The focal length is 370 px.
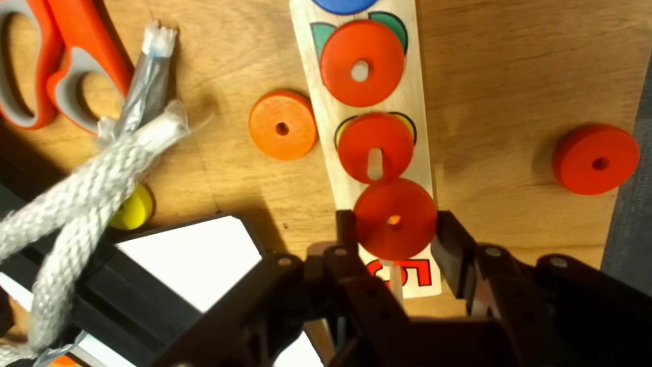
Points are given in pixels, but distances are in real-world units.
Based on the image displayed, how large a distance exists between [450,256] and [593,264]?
0.14 m

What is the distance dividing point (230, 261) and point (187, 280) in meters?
0.04

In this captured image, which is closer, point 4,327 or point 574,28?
point 574,28

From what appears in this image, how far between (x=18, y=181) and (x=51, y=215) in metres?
0.05

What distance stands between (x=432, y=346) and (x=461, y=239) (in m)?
0.07

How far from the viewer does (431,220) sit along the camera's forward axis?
15.7 cm

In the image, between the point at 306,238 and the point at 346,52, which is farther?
the point at 306,238

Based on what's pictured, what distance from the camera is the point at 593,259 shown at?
227 mm

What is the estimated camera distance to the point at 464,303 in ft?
0.83

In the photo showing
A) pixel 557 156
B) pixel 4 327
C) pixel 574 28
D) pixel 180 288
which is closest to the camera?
pixel 574 28

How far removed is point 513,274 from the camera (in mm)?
112

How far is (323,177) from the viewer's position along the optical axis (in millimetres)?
215

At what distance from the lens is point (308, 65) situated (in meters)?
0.18

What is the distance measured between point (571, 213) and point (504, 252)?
11.5 cm

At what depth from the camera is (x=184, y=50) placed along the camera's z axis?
188 mm

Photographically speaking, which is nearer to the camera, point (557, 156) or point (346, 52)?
point (346, 52)

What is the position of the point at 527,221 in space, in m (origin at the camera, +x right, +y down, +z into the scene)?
(0.116, 0.021, 0.217)

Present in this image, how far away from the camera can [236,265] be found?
0.22m

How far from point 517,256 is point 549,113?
0.09 meters

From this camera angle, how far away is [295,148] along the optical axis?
198 millimetres

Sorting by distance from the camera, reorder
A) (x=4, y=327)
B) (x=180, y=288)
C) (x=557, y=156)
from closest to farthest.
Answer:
(x=557, y=156), (x=180, y=288), (x=4, y=327)

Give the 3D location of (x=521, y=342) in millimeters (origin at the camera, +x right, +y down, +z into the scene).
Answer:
(40, 33, 78)

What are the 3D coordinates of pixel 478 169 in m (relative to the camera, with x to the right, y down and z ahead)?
(0.082, -0.009, 0.204)
